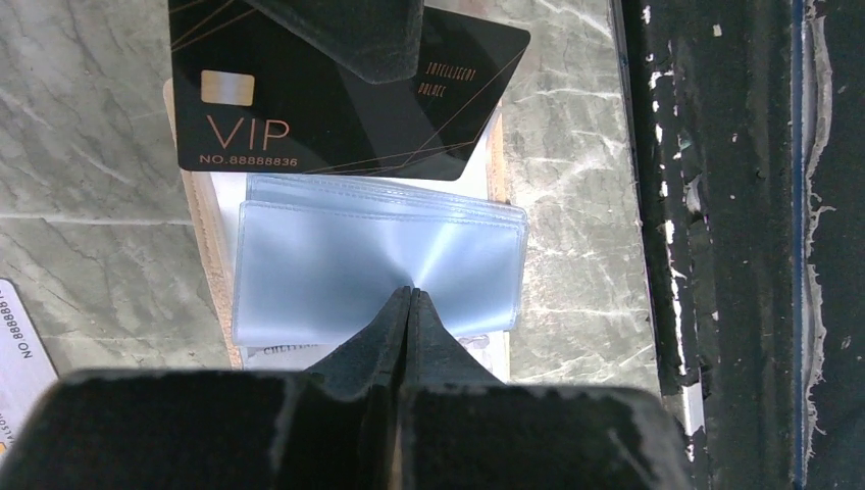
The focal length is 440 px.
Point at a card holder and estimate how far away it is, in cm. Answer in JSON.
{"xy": [325, 259], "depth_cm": 14.6}
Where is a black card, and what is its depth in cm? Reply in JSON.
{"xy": [277, 112], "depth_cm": 11.0}
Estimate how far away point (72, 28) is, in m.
0.124
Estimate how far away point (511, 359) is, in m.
0.182
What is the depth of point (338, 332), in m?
0.155
